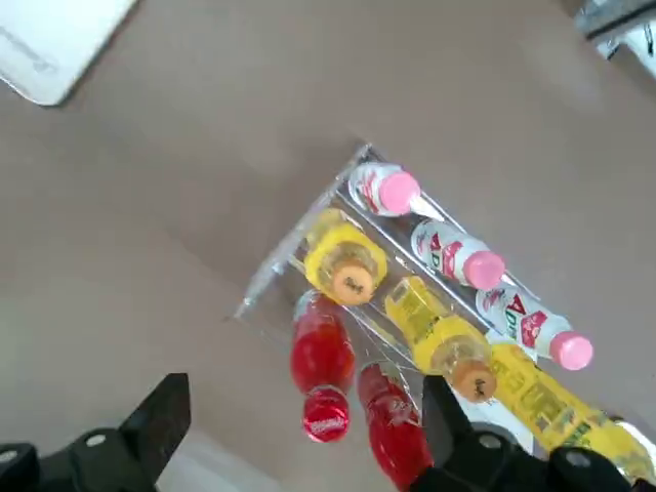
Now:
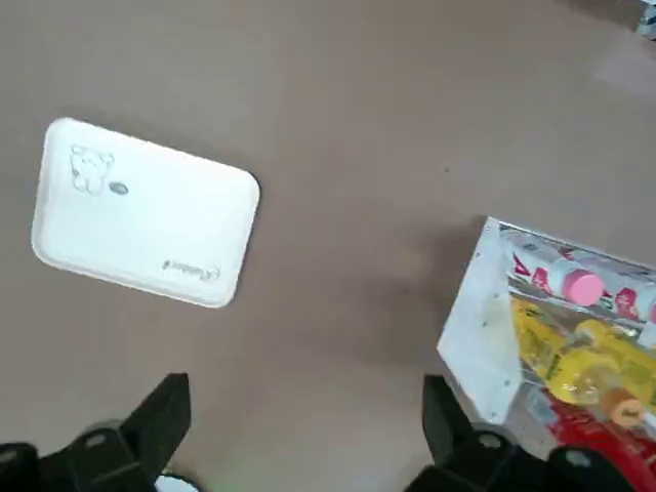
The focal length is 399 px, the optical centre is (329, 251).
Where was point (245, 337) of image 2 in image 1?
[60, 157]
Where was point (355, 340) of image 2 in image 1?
[179, 215]
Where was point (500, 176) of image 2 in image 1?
[395, 105]
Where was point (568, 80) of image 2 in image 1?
[496, 38]
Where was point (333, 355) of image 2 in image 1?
[149, 221]
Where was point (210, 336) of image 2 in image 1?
[20, 137]
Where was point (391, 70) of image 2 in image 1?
out of view
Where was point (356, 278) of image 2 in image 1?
[206, 145]
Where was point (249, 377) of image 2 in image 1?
[46, 205]
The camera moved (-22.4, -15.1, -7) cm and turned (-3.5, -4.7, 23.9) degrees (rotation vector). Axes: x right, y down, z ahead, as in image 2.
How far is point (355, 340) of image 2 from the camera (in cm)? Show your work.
Match in image 1: (179, 215)
Lens distortion: small
With the camera's turn undone = (179, 215) rotated by (3.5, 4.7, -23.9) degrees = (208, 248)
Parallax in x = 208 - 355 = -147 px
Pixels from centre = 208 - 329 = -121 px
Depth = (focal length × move right - pixels from centre × move ahead) / parallax = (399 × (-22.4) - (-121) × (-7)) / (-147) = (-8937.6 - 847) / (-147) = -9784.6 / (-147) = 66.6 cm
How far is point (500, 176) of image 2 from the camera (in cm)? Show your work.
Match in image 1: (395, 105)
Lens distortion: small
With the camera's turn undone = (395, 105) rotated by (3.5, 4.7, -23.9) degrees = (357, 54)
Parallax in x = 357 - 500 = -143 px
Pixels from centre = 357 - 329 = 28 px
Depth = (focal length × move right - pixels from centre × move ahead) / parallax = (399 × (-22.4) - 28 × (-7)) / (-143) = (-8937.6 - (-196)) / (-143) = -8741.6 / (-143) = 61.1 cm
